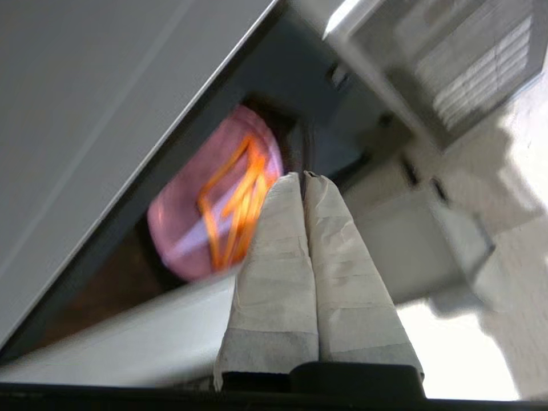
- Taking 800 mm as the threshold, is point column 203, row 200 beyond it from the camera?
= No
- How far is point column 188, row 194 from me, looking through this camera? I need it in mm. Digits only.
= 445
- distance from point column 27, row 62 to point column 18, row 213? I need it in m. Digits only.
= 0.108
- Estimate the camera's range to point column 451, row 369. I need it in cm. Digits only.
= 35.6
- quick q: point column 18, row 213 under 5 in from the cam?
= No
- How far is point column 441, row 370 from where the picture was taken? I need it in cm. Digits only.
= 36.2
